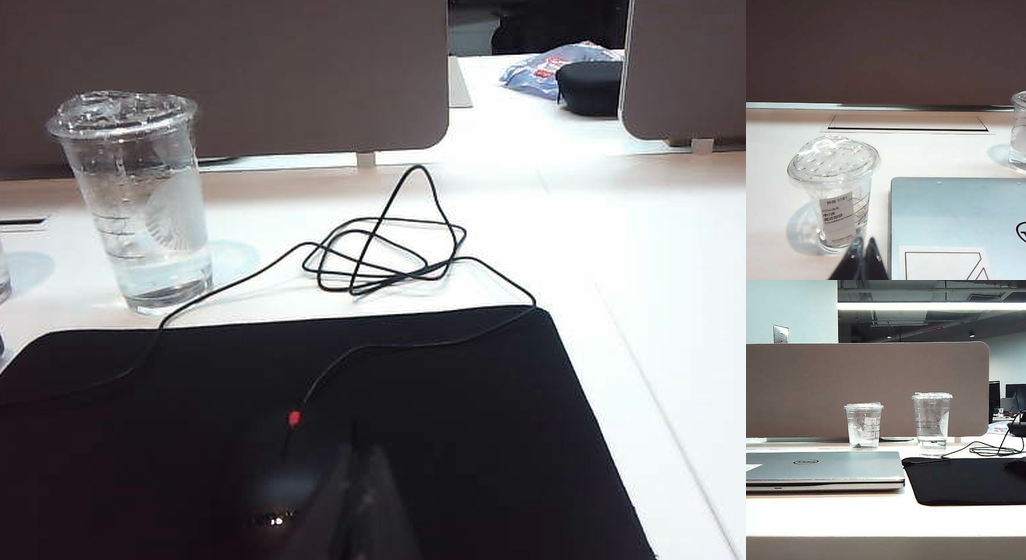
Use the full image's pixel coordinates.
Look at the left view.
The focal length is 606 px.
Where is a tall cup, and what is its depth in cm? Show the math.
Position in the image: (136, 198)
Edges: (110, 91), (200, 292)
Size in the image = √((200 − 110)² + (292 − 91)²) = 220 px
True size ≈ 16.0 cm
Depth = focal length × true size ÷ size in the image = 606 × 16.0 ÷ 220 = 44.1 cm
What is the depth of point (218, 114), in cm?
71.1
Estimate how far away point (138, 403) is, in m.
0.359
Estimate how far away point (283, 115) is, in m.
0.712
